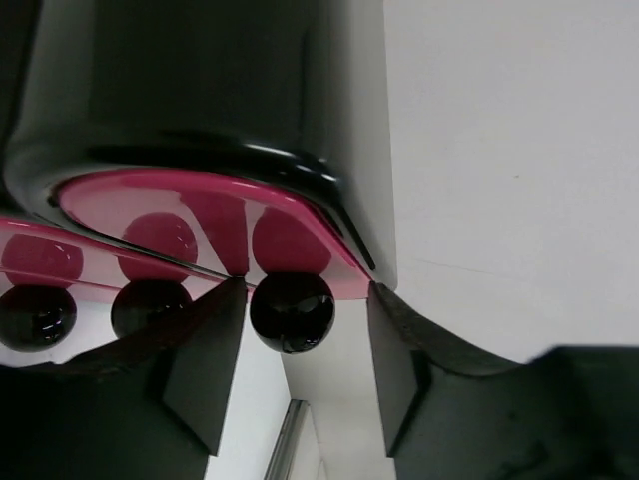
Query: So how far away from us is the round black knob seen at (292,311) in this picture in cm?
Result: About 12.9cm from the camera.
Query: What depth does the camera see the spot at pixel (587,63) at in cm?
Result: I'd estimate 38.5cm.
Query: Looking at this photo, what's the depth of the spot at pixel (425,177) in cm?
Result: That's 46.4cm.
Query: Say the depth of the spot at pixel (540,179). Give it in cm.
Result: Close to 43.8cm.
